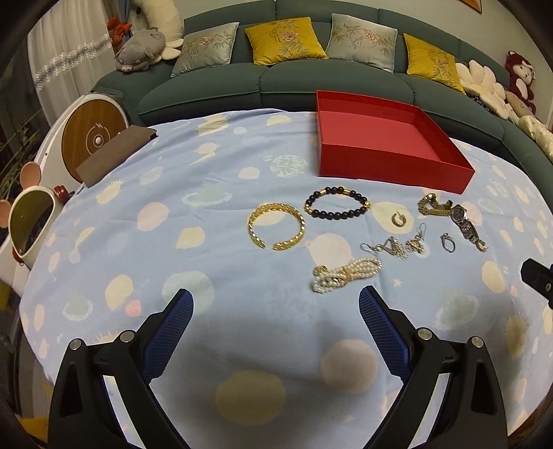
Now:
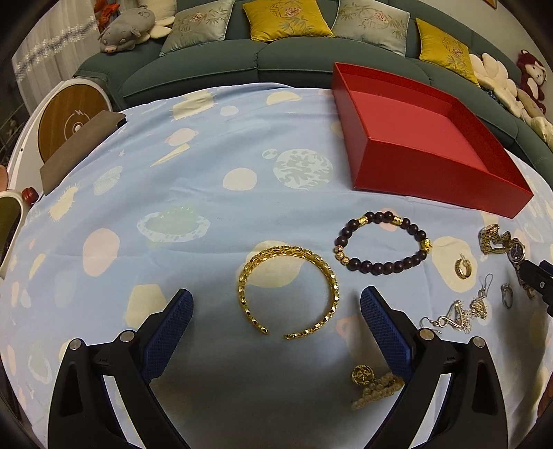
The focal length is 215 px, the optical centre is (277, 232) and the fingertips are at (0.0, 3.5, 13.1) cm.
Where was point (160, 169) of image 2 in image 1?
[195, 168]
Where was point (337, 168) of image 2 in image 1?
[310, 165]
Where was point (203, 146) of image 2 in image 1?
[224, 154]
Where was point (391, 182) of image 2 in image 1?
[345, 171]
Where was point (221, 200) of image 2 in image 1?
[238, 183]
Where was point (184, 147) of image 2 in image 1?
[211, 154]
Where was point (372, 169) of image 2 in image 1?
[329, 163]
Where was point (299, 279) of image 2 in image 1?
[282, 220]
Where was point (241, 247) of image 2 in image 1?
[251, 206]
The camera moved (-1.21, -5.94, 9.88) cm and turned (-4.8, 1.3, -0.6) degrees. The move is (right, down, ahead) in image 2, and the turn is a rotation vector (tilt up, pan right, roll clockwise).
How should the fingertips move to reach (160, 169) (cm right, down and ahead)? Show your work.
In image 1: (195, 168)
Lens distortion: too large to triangulate
Depth ≈ 17.5 cm
Right of the camera ≈ -11.0 cm
Down from the camera ≈ -5.9 cm
From the fingertips = (right, down, depth) - fingertips = (-11.0, -5.9, 17.5) - (0.0, 3.5, 13.1) = (-11.0, -9.4, 4.4) cm
If I closed now, would that point be between the fingertips? no
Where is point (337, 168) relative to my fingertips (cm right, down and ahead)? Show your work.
In image 1: (310, 165)
Lens distortion: small
Without the rotation = (310, 165) rotated by (4.8, -1.3, 0.6) degrees = (307, 145)
Disparity in x = 307 - 337 = -30 px
Pixels from centre = 307 - 277 = 30 px
Depth = (focal length × move right - pixels from centre × move ahead) / disparity = (215 × (-1.21) - 30 × 9.88) / (-30) = (-260.15 - 296.4) / (-30) = -556.55 / (-30) = 18.6 cm
Right of the camera ≈ 5.4 cm
Down from the camera ≈ -5.9 cm
From the fingertips = (right, down, depth) - fingertips = (5.4, -5.9, 18.6) - (0.0, 3.5, 13.1) = (5.4, -9.4, 5.5) cm
If I closed now, would that point be between the fingertips? no
